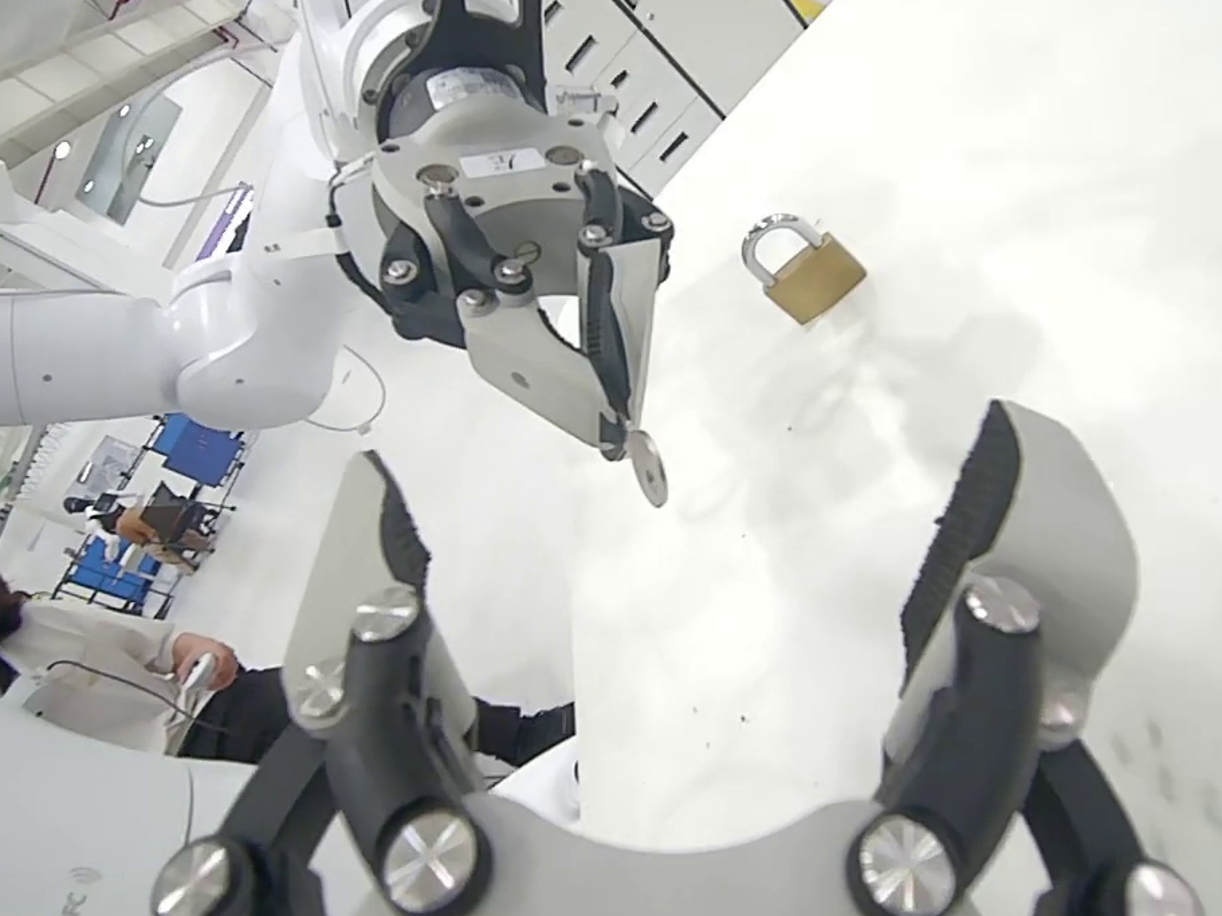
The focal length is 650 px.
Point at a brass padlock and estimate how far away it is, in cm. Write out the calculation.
Pixel: (817, 275)
Endpoints: (766, 295), (827, 233)
Span in pixels = √((827 − 766)² + (295 − 233)²) = 87 px
True span ≈ 4.3 cm
Distance = focal length × true span / span in pixels = 650 × 4.3 / 87 = 32.1 cm
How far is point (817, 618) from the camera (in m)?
0.260
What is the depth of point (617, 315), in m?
0.169
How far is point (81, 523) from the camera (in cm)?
469.2
